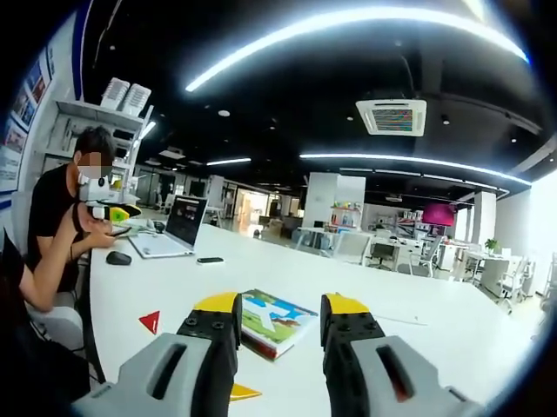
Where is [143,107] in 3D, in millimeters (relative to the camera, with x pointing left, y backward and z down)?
(1759, -1579, -1311)

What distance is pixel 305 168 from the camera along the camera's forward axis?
5248mm

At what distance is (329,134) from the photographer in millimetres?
3189

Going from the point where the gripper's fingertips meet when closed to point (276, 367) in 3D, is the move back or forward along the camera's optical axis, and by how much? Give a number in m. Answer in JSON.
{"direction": "forward", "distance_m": 0.093}

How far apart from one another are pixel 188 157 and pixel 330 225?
447.8cm

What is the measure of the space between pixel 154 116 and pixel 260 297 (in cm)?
459.8

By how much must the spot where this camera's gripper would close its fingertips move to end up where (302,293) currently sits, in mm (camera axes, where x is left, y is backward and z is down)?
(-60, -433, 222)

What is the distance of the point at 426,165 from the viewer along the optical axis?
3.402 meters

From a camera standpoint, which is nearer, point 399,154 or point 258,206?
point 399,154

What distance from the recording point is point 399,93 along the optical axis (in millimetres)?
1605

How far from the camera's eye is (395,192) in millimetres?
4753

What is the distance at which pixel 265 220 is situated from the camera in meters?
5.095

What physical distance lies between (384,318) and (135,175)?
22.614ft

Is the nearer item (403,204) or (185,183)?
(403,204)

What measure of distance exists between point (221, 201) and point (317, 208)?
2718mm

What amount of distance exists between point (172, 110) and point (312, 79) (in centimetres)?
287.8

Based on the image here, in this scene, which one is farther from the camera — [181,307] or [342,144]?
[342,144]

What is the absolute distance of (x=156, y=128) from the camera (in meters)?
3.663

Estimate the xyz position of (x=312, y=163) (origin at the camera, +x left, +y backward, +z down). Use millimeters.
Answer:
(-869, -4971, -1281)

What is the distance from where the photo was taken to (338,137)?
324.7 centimetres

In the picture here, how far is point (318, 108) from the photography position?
2485 mm

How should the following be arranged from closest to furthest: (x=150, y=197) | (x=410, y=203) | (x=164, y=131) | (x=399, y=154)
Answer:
1. (x=399, y=154)
2. (x=164, y=131)
3. (x=410, y=203)
4. (x=150, y=197)

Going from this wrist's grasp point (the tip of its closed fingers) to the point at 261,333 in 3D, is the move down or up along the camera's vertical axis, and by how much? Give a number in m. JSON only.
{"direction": "down", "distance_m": 0.176}

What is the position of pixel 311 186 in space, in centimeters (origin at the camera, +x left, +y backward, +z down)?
(-88.1, -527.3, -67.8)

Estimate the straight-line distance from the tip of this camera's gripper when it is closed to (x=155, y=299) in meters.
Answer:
0.404

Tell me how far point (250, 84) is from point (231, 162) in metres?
3.143

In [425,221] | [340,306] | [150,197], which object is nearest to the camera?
[340,306]
